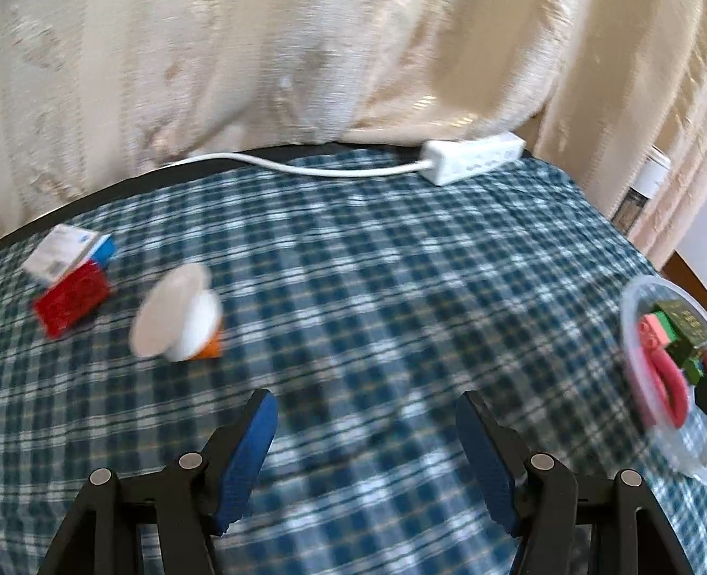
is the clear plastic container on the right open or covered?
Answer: it's open, with colourful items showing inside.
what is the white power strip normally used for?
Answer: plugging in electrical devices
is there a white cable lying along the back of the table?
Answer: yes, a white cable runs along the back edge of the table.
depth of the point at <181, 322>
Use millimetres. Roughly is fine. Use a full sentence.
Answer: From the lens, the point at <181, 322> is about 162 mm away.
